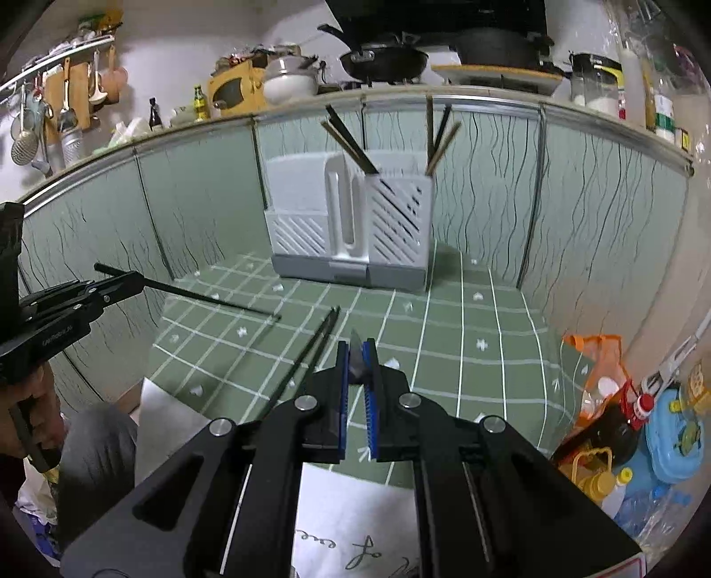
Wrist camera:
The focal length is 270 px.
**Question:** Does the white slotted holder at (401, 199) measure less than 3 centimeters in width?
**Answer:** no

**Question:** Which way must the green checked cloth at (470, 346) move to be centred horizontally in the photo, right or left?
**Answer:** left

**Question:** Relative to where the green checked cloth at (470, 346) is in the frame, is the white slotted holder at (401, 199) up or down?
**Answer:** up

